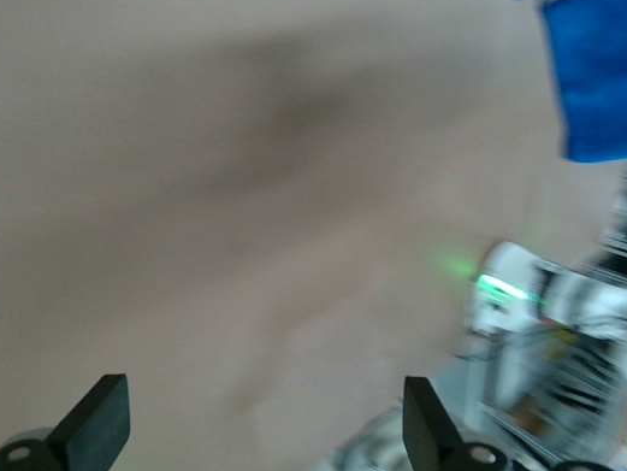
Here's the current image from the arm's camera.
Prompt: How far away does the towel located at (616,74) sit from the point where this was shot?
Response: about 0.437 m

Prompt: Estimate depth: the spot at pixel (157,0).
Response: about 0.469 m

Prompt: How far away does the spot at pixel (142,467) sit from the point where this was shot?
Response: about 0.654 m

Prompt: If I'm looking through this camera, how far away is the spot at pixel (555,205)?
Response: about 1.262 m

Prompt: Measure the spot at pixel (157,0) to the towel located at (616,74), straight line.
Response: about 0.453 m

Prompt: How far into the scene is the spot at pixel (203,304), counting from the camera?
Response: about 0.630 m

Prompt: For this image, determine the depth of the spot at pixel (9,34).
Response: about 0.399 m

